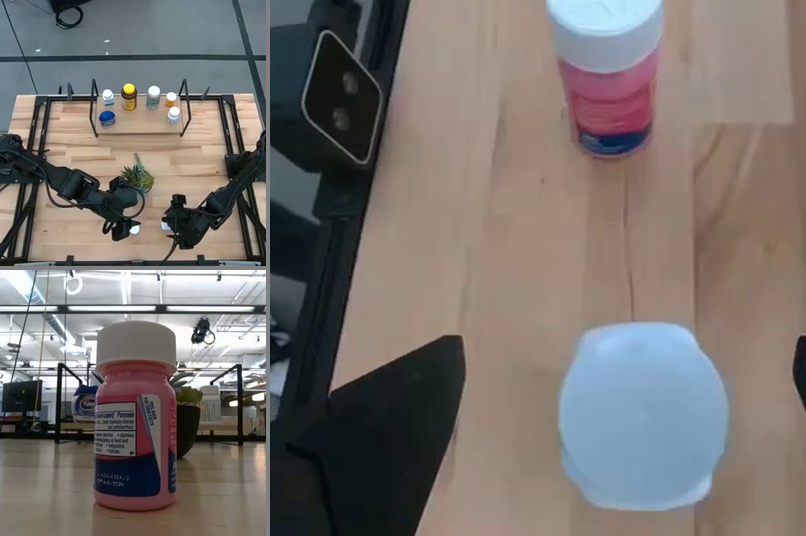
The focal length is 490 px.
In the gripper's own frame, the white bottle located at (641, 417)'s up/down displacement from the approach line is 0.5 inches down.
